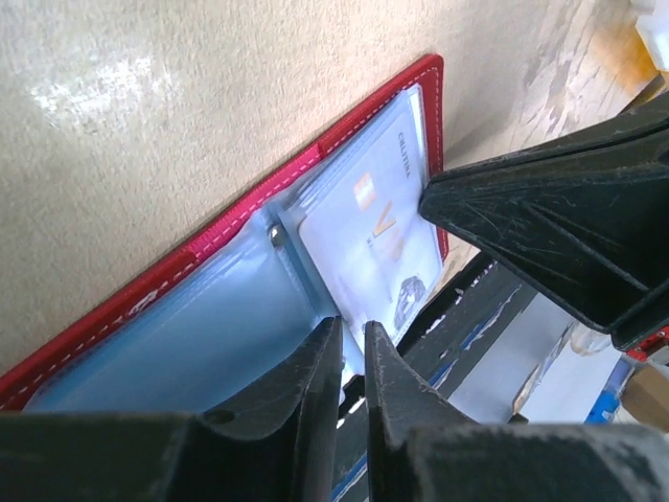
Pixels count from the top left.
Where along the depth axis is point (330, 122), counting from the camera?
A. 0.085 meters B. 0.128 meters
B
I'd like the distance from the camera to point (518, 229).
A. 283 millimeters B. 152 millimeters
B
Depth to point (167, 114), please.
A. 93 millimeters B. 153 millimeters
A
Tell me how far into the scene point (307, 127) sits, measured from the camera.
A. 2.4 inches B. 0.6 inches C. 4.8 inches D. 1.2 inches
C
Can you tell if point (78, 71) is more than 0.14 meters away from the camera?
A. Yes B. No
B
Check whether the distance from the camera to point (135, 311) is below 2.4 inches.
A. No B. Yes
A
